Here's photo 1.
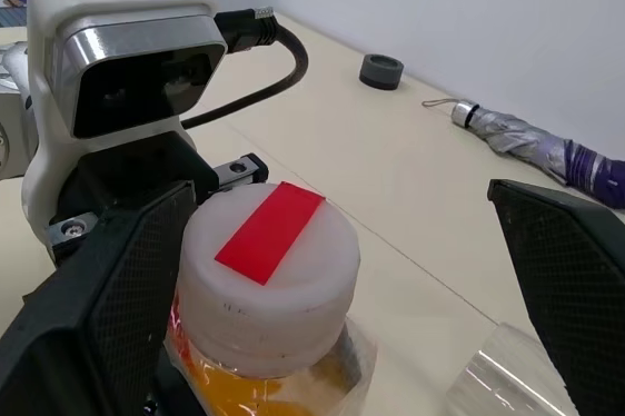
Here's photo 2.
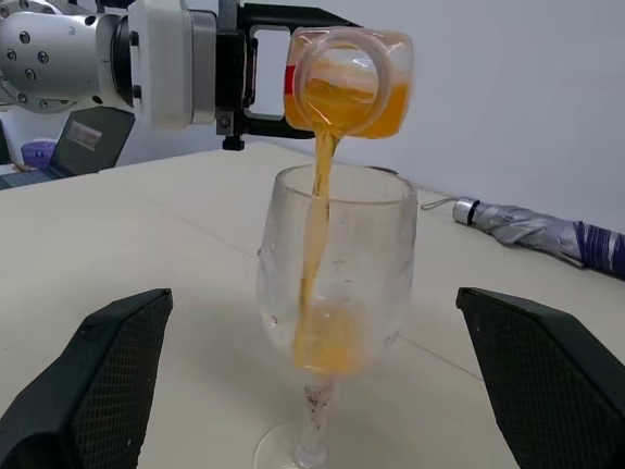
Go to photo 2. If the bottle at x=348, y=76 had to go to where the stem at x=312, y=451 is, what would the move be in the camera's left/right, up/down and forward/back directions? left 0.3 inches, then down 7.2 inches, then forward 3.2 inches
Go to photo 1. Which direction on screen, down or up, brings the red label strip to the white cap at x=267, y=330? down
